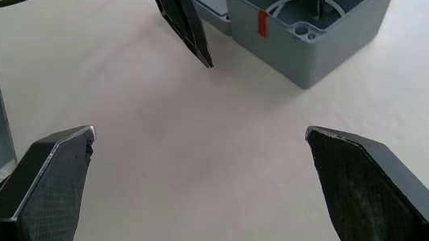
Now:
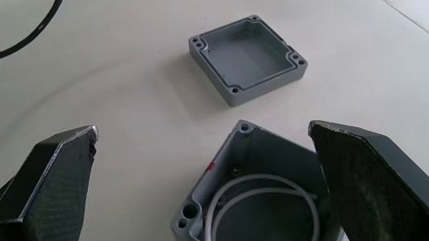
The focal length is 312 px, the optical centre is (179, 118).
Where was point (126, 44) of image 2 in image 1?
[117, 8]
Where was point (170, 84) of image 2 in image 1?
[165, 31]
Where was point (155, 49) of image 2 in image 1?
[145, 5]
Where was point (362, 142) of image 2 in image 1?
on the gripper
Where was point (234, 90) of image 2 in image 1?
[228, 19]
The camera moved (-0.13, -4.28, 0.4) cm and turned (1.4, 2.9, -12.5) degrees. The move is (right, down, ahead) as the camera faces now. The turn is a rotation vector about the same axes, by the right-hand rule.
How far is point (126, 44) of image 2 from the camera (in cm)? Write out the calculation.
In image 1: (117, 8)
Lens distortion: small
With the camera's turn undone = (117, 8) rotated by (-1.4, -2.9, 12.5) degrees = (126, 3)
Shift in y = 3 - 44 = -41 px
Pixels from centre = 3 - 118 = -115 px
Depth = (focal length * move down - pixels from centre * move ahead) / shift = (312 * (-4.28) - (-115) * 0.4) / (-41) = (-1335.36 - (-46)) / (-41) = -1289.36 / (-41) = 31.4 cm
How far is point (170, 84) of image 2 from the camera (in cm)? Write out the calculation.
In image 1: (165, 31)
Lens distortion: small
With the camera's turn undone = (165, 31) rotated by (-1.4, -2.9, 12.5) degrees = (168, 36)
Shift in y = 36 - 84 = -48 px
Pixels from centre = 36 - 118 = -82 px
Depth = (focal length * move down - pixels from centre * move ahead) / shift = (312 * (-4.28) - (-82) * 0.4) / (-48) = (-1335.36 - (-32.8)) / (-48) = -1302.56 / (-48) = 27.1 cm
